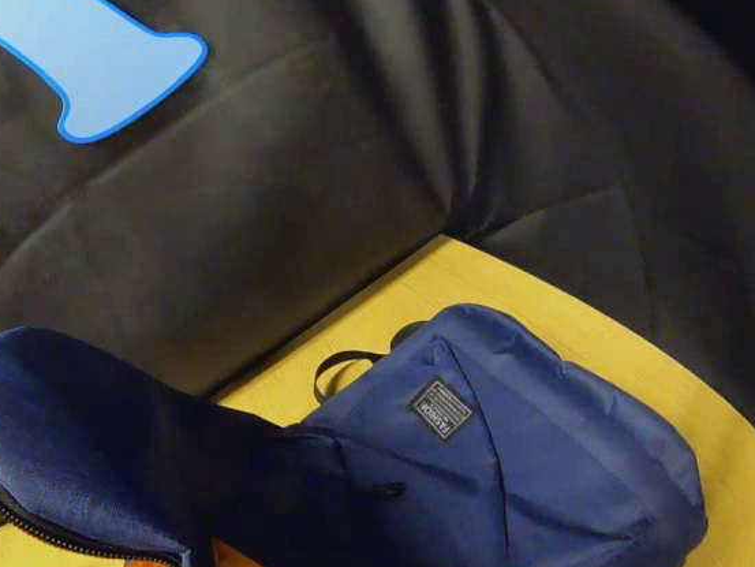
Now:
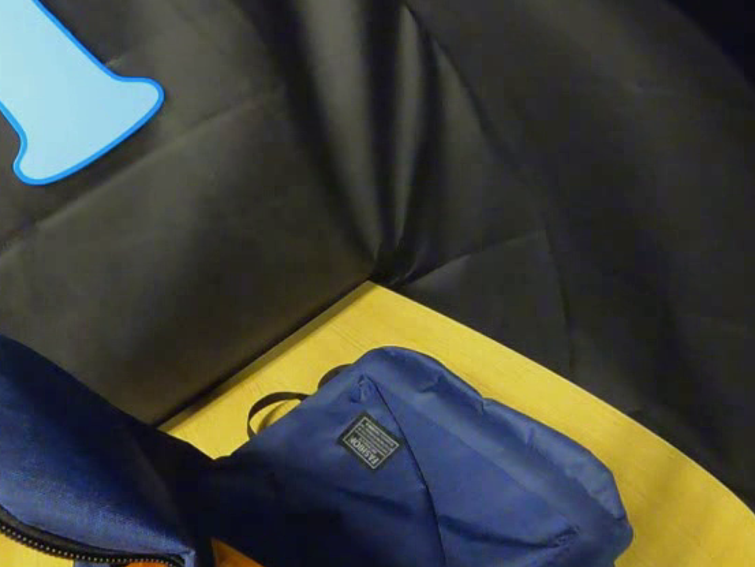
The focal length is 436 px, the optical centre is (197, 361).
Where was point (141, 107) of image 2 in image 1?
[184, 60]
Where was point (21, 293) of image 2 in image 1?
[76, 253]
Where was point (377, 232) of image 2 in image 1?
[448, 184]
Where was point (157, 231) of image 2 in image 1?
[214, 185]
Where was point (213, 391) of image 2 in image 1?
[282, 349]
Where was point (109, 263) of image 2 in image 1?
[166, 219]
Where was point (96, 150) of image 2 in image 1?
[142, 106]
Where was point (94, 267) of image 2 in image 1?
[151, 223]
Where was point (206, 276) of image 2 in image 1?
[270, 230]
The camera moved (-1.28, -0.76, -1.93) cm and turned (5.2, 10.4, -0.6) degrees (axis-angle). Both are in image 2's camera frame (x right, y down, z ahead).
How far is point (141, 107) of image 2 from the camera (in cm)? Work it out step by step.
Same point in image 1: (184, 60)
Lens distortion: too large to triangulate
Depth by eye ≈ 34.5 cm
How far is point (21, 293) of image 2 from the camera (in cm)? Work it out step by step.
Same point in image 1: (76, 253)
Lens distortion: too large to triangulate
Depth by eye ≈ 38.5 cm
